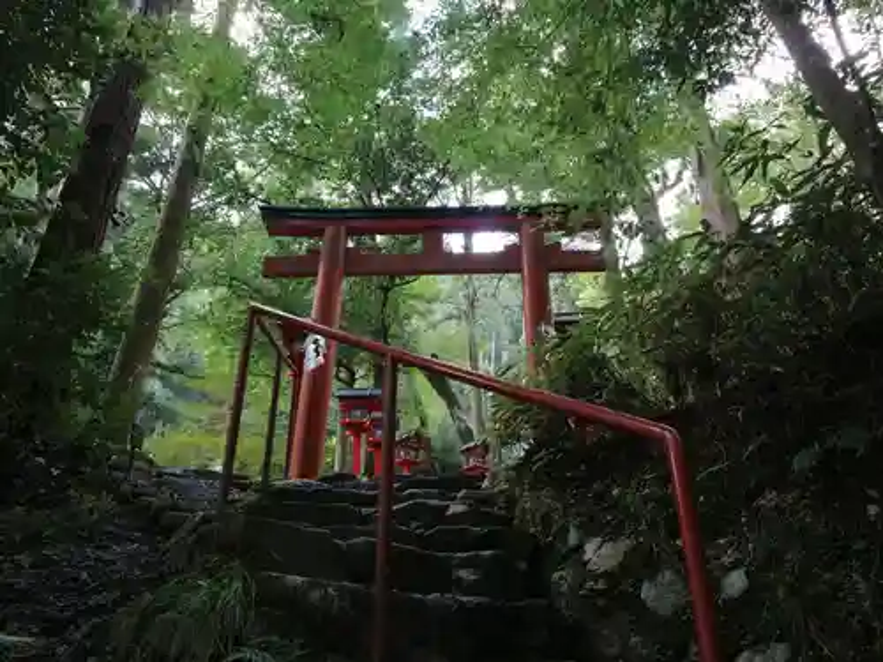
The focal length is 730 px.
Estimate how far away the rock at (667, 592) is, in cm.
294.7
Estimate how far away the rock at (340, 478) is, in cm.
583.2
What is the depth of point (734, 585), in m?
2.748
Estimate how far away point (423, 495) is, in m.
4.805
